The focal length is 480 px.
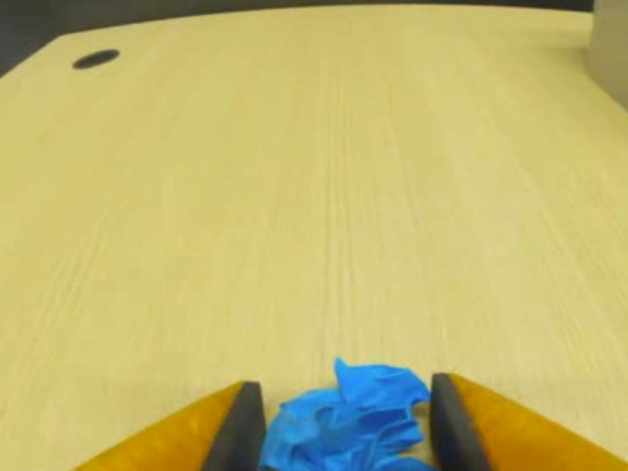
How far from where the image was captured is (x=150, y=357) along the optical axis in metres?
0.180

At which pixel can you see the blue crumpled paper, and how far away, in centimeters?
(351,430), 13.2 centimeters

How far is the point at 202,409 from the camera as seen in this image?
5.04 inches

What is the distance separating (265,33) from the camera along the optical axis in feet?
1.578

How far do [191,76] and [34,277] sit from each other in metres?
0.264

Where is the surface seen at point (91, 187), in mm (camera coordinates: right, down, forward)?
(-142, -32, 276)

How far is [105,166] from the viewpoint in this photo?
0.962 ft

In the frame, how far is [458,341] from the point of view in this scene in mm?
177

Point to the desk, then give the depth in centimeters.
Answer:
(151, 233), 24.0 centimeters

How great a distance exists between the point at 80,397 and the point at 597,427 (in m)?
0.196

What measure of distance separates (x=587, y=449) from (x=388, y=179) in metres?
0.198

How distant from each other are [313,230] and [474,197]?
0.293 feet

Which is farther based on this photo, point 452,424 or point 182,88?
point 182,88

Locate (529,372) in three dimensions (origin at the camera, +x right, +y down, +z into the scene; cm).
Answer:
(8.1, 6.1, 16.1)

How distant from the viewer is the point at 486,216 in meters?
0.231

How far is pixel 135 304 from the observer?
7.99 inches

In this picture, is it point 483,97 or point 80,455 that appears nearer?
point 80,455

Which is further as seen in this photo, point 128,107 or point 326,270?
point 128,107

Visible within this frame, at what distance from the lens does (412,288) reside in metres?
0.201
